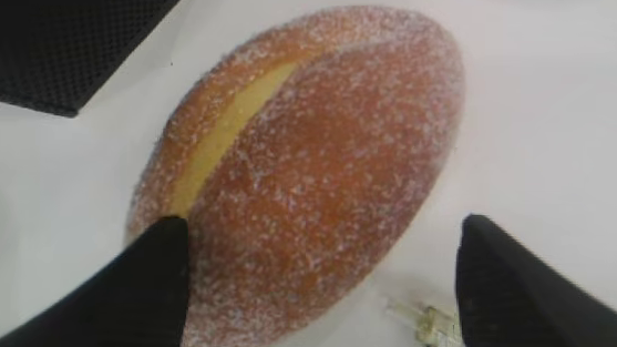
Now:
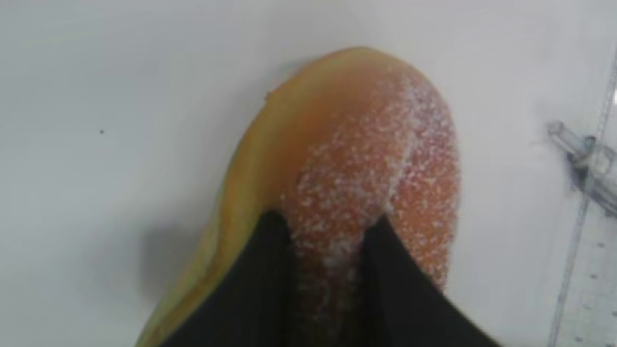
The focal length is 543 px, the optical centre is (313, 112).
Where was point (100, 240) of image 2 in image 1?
hidden
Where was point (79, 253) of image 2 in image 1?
hidden
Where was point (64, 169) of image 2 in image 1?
hidden
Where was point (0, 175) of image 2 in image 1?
hidden
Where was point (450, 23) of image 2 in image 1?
[599, 78]
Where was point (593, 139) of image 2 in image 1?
out of view
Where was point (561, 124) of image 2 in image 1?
out of view
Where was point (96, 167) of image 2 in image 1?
hidden
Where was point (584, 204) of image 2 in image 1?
out of view
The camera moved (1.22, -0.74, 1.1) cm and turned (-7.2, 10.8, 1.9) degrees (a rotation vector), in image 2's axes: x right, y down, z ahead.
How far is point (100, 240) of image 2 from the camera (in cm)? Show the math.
Match in image 1: hidden, so can't triangulate
Estimated depth ≈ 16.1 cm
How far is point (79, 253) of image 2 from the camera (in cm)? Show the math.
Match in image 1: hidden, so can't triangulate
Estimated depth ≈ 16.0 cm
